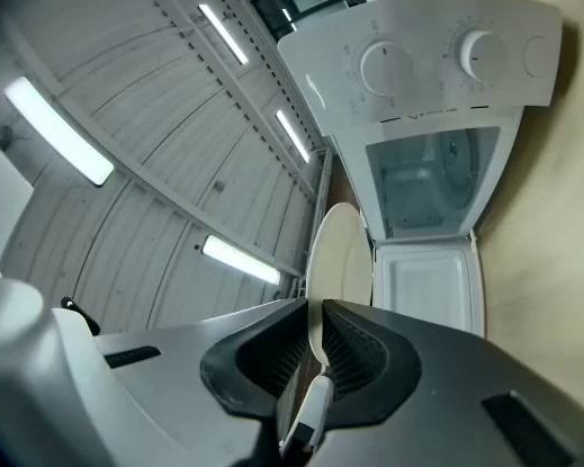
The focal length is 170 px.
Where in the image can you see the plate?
[340,252]

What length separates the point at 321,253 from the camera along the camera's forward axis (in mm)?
111

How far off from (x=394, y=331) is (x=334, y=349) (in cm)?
4.8

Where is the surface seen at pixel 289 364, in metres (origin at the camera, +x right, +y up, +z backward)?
(-0.003, -0.078, -0.091)

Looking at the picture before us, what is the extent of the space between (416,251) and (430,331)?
36.1cm

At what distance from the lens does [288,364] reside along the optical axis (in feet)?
0.294

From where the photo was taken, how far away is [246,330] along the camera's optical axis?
0.070m

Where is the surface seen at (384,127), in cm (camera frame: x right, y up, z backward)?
(10.0, 11.6, -14.9)

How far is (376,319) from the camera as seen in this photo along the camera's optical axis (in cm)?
7.4

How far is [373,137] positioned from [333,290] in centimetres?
17.2

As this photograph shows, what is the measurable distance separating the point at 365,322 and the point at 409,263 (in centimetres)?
35.6

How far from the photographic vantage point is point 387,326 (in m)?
0.065

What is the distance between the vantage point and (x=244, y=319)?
80mm

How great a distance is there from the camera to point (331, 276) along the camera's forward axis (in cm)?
11.9

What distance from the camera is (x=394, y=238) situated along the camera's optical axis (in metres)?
0.372
